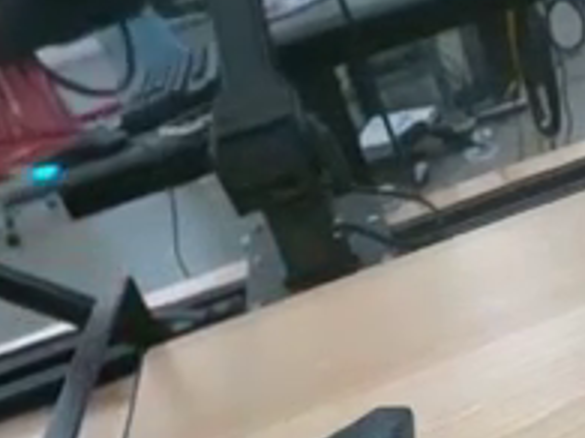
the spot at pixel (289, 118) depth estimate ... 74.8 centimeters.
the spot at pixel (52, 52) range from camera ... 54.2 centimeters.
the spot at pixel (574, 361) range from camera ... 29.4 centimeters.
